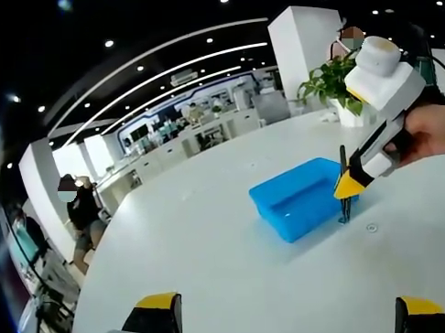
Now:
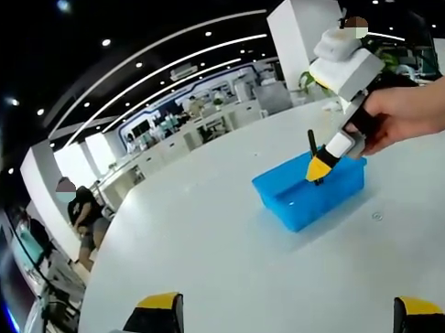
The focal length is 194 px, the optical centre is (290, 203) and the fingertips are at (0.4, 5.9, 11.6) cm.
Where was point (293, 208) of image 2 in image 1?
[289, 219]
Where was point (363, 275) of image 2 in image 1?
[359, 285]
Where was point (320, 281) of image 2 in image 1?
[316, 290]
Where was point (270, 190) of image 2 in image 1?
[267, 201]
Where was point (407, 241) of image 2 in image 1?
[401, 251]
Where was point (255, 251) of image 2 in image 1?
[250, 260]
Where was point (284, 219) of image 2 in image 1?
[279, 229]
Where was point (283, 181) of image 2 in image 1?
[279, 192]
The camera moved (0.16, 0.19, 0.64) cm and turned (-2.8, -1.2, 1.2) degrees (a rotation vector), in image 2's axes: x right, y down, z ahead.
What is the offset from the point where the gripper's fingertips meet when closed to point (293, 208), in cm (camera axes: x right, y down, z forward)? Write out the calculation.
In image 1: (289, 219)
Lens distortion: small
Corrected for the turn = (289, 219) rotated by (2.8, 1.2, -1.2) degrees = (293, 209)
Shift in y = 209 - 208 = 1 px, too small to triangulate
Depth ≈ 26.3 cm
Right of the camera = (x - centre x) · depth / focal length = (293 - 290) · 26.3 / 194 = 0.4 cm
Down from the camera = (y - centre y) · depth / focal length = (208 - 203) · 26.3 / 194 = 0.7 cm
Offset = (right, down, depth) - fingertips = (0.4, 0.7, 26.3) - (0.4, 5.9, 11.6) = (0.0, -5.2, 14.7) cm
Between the fingers? no
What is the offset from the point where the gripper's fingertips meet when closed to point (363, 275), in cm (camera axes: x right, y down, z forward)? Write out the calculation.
In image 1: (359, 285)
Lens distortion: too large to triangulate
Depth ≈ 20.4 cm
Right of the camera ≈ 8.6 cm
Down from the camera ≈ 8.5 cm
Offset = (right, down, depth) - fingertips = (8.6, 8.5, 20.4) - (0.4, 5.9, 11.6) = (8.2, 2.6, 8.8) cm
Between the fingers? no
